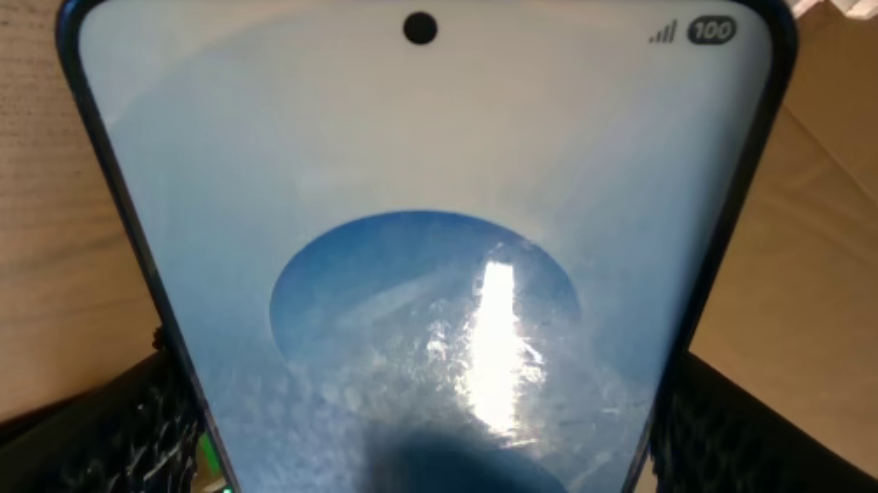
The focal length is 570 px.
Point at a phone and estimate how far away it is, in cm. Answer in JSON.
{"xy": [431, 149], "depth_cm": 6.6}
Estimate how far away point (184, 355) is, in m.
0.083
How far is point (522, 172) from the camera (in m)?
0.067
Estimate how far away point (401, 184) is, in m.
0.068
